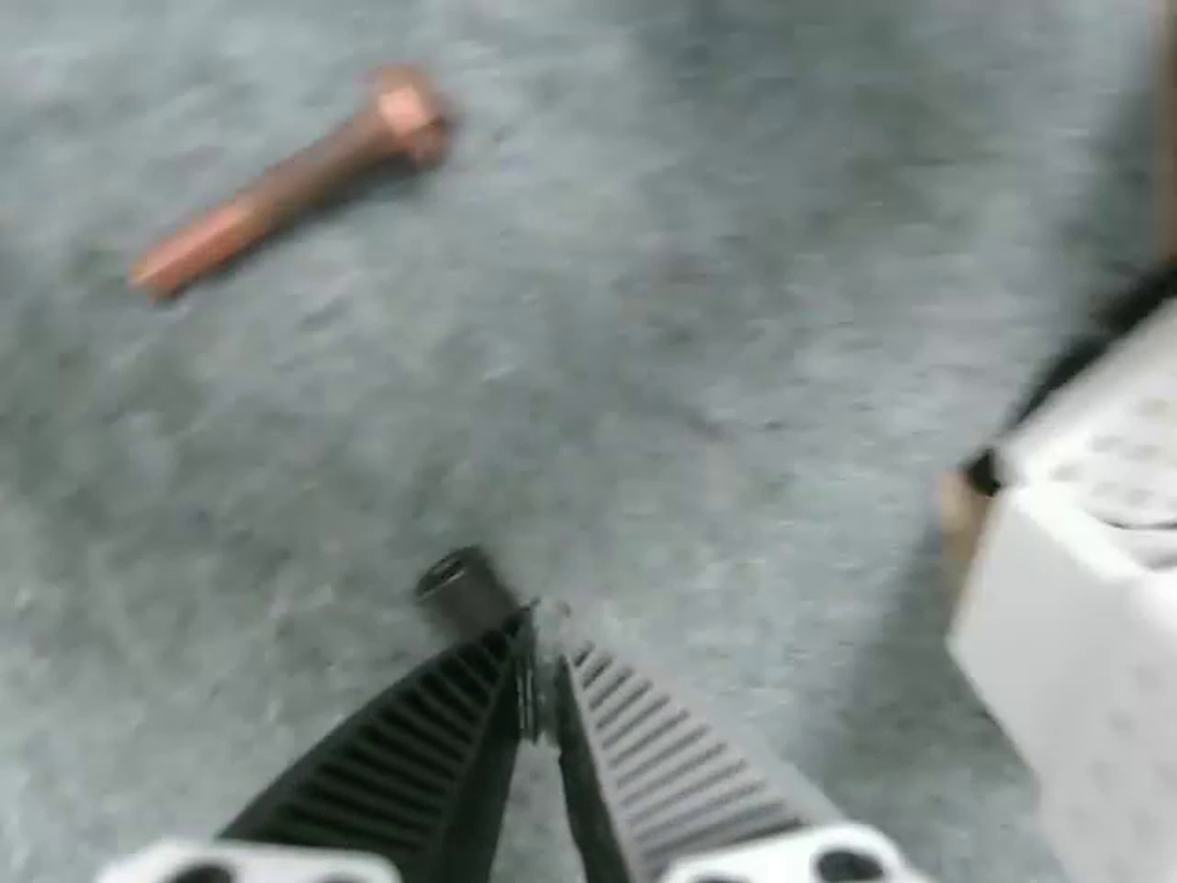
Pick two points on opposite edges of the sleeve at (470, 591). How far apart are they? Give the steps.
Real size ≈ 2.1 cm
Endpoints: (432, 618), (497, 573)
Apparent size = √((497 − 432)² + (618 − 573)²) = 79 px
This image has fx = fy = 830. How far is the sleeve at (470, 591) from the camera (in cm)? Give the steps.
Distance = focal length × real size / apparent size = 830 × 2.1 / 79 = 22.1 cm
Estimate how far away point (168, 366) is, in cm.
19.6
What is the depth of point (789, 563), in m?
0.206
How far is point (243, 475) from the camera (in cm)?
20.6
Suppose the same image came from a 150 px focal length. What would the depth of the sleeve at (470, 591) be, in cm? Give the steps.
Distance = focal length × real size / apparent size = 150 × 2.1 / 79 = 4.0 cm
